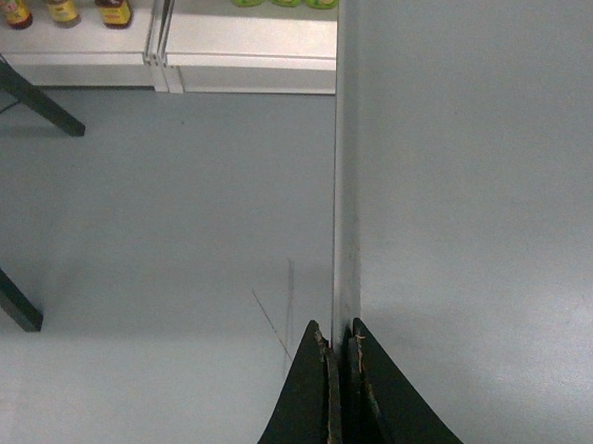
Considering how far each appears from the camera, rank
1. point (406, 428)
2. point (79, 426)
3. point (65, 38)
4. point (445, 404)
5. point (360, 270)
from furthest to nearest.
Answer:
point (65, 38) > point (79, 426) > point (360, 270) > point (445, 404) > point (406, 428)

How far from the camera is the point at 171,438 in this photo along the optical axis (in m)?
0.844

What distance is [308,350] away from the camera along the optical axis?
0.265 feet

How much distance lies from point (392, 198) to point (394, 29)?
0.194 ft

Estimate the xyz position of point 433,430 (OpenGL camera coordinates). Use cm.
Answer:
(2.2, -3.3, -6.5)

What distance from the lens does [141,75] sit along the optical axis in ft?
3.860

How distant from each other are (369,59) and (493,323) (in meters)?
0.090

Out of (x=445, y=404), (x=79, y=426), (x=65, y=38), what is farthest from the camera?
(x=65, y=38)

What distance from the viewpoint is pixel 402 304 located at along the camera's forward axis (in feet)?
0.369

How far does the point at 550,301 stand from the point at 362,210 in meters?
0.057

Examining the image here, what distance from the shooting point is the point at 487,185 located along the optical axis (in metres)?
0.117

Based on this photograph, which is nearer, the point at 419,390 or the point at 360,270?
the point at 419,390

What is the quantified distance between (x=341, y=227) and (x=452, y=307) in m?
0.041

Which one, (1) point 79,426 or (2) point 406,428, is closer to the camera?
(2) point 406,428

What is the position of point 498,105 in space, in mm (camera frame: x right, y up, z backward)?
(60, 35, -128)

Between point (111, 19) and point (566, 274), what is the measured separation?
122.7 cm

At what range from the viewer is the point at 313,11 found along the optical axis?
1152mm

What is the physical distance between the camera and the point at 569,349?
0.106 meters

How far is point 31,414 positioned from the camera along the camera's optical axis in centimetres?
85.8

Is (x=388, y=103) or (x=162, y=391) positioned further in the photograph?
(x=162, y=391)

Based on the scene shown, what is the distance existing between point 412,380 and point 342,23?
4.65 inches

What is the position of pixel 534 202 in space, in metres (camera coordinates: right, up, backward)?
(0.065, 0.005, -0.115)

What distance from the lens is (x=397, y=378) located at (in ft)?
0.246
